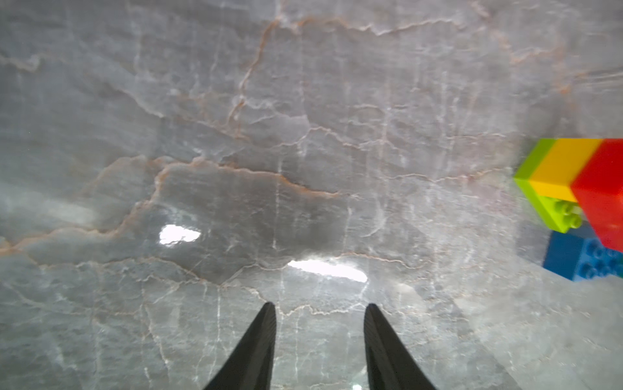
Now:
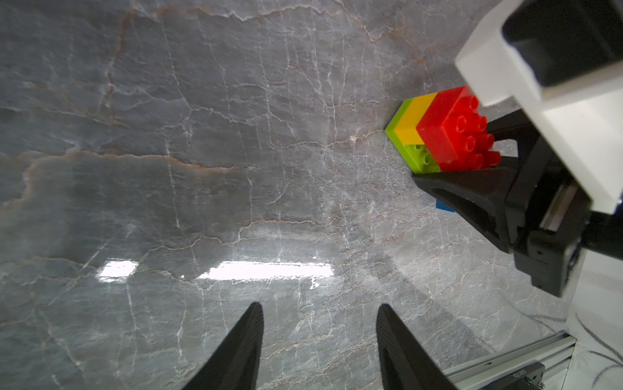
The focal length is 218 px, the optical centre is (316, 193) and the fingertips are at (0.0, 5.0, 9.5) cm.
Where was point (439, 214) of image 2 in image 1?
[543, 275]
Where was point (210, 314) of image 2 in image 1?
[285, 340]
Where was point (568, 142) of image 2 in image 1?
out of view
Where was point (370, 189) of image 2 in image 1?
[472, 236]
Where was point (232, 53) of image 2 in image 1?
[360, 71]
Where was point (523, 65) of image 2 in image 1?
out of view
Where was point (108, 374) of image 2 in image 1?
[188, 377]
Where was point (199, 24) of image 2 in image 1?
[335, 38]
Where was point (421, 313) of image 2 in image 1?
[496, 383]
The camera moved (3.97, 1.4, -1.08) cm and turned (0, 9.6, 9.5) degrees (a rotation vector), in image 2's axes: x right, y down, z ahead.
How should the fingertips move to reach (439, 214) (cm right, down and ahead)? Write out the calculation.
Same point in image 1: (543, 275)
Lens distortion: small
Without the rotation = (543, 275) rotated by (0, -9.6, -9.5) degrees = (486, 233)
Disparity in x = 486 − 439 = 47 px
Pixels from centre = 486 − 316 = 170 px
Depth = (focal length × move right − pixels from centre × move ahead) / disparity = (218 × 3.97 − 170 × (-1.08)) / 47 = (865.46 − (-183.6)) / 47 = 1049.06 / 47 = 22.3 cm
Right of the camera = (x − centre x) × depth / focal length = (439 − 316) × 22.3 / 218 = 12.6 cm
Down from the camera = (y − centre y) × depth / focal length = (214 − 193) × 22.3 / 218 = 2.1 cm
Offset = (right, down, depth) − fingertips = (12.6, 2.1, 22.3) − (0.0, 5.0, 9.5) = (12.6, -2.9, 12.8) cm
Between the fingers? no
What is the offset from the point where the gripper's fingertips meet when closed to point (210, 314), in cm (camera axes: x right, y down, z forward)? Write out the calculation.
Same point in image 1: (285, 340)
Lens distortion: small
Without the rotation = (285, 340) rotated by (0, -9.6, -9.5) degrees = (273, 351)
Disparity in x = 273 − 210 = 63 px
Pixels from centre = 273 − 316 = -43 px
Depth = (focal length × move right − pixels from centre × move ahead) / disparity = (218 × 3.97 − (-43) × (-1.08)) / 63 = (865.46 − 46.44) / 63 = 819.02 / 63 = 13.0 cm
Right of the camera ≈ -6.4 cm
Down from the camera ≈ 6.8 cm
Offset = (right, down, depth) − fingertips = (-6.4, 6.8, 13.0) − (0.0, 5.0, 9.5) = (-6.4, 1.8, 3.5) cm
Between the fingers? no
